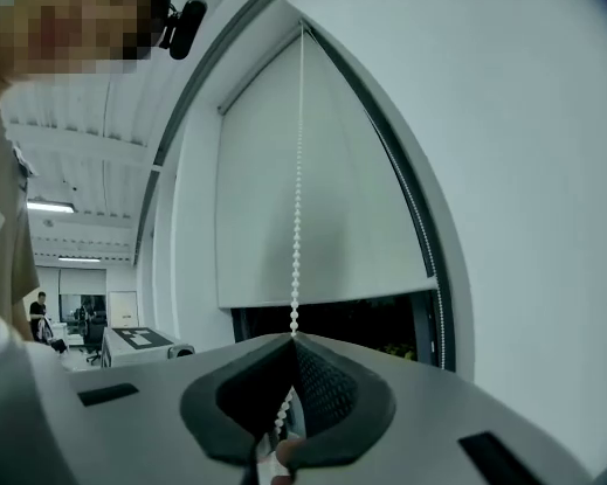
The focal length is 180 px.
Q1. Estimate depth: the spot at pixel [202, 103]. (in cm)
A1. 93.4 centimetres

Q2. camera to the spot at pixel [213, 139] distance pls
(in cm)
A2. 93.3 centimetres

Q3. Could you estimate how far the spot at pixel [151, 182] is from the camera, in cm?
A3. 172.9 centimetres

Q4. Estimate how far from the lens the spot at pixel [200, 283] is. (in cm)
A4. 66.7 centimetres

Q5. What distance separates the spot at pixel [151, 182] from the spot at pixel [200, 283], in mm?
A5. 2033 millimetres

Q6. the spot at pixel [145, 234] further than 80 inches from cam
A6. yep

